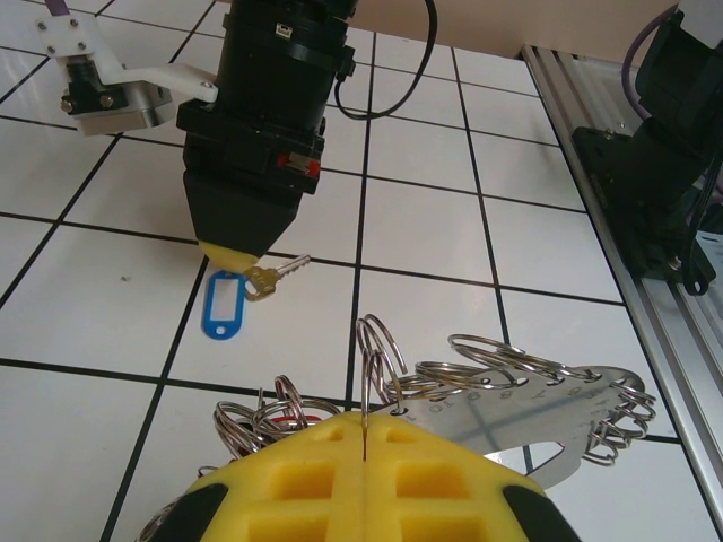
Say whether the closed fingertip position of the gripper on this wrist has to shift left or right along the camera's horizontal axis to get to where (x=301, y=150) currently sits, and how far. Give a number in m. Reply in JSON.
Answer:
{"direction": "left", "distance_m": 0.028}

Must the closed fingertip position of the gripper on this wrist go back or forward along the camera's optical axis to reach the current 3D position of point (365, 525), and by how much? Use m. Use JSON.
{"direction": "back", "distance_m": 0.037}

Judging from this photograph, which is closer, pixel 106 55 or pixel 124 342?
pixel 106 55

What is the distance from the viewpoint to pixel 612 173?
406mm

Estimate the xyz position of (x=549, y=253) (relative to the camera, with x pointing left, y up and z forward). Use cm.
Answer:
(-14.9, 1.6, 34.9)

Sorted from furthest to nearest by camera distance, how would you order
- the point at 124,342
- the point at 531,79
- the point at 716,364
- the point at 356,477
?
the point at 531,79 → the point at 716,364 → the point at 124,342 → the point at 356,477

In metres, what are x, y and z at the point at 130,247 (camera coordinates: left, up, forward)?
(0.148, 0.017, 0.288)

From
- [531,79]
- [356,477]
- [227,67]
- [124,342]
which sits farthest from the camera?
[531,79]

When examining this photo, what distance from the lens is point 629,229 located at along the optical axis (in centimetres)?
37.1

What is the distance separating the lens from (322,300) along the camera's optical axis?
28.6cm

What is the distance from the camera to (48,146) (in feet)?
1.099

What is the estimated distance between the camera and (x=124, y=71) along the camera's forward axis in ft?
0.673

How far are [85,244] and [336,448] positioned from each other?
274 millimetres

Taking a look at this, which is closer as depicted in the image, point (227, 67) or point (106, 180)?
point (227, 67)

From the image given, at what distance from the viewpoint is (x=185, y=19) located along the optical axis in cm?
50.0

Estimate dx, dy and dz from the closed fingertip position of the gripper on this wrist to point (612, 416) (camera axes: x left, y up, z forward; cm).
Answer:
(-6.9, -0.5, 2.9)

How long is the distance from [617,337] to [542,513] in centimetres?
29.2

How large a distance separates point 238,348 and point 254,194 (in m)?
0.089

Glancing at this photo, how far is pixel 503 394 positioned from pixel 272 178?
15.0 centimetres

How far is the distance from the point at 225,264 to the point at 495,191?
0.799 feet

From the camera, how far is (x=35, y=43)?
1.379ft

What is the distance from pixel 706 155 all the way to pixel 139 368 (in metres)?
0.416

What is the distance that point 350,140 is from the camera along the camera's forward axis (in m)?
0.402

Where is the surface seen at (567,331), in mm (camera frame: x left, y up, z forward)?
(-141, -39, 302)

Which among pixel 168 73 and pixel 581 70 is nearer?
pixel 168 73

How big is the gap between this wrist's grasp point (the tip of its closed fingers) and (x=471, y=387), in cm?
3.0

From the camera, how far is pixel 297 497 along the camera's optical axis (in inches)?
2.91
